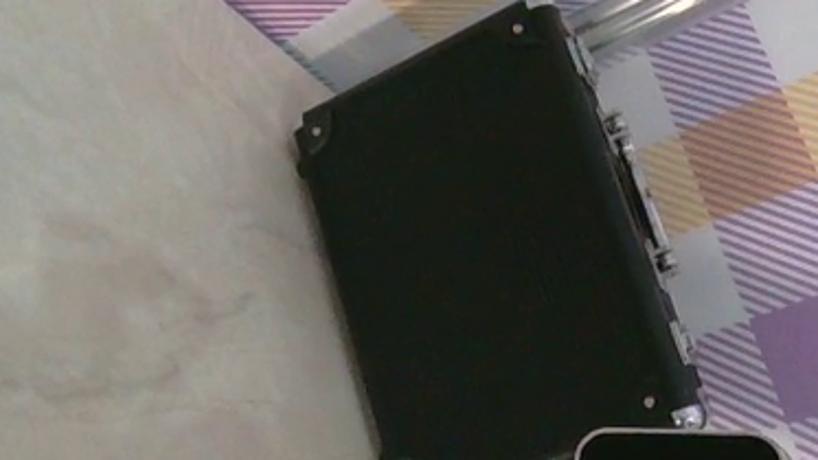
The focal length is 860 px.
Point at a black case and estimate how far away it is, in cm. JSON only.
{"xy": [485, 217], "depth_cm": 55.5}
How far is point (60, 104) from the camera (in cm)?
42.8
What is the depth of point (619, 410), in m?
0.510
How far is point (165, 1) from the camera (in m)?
0.555
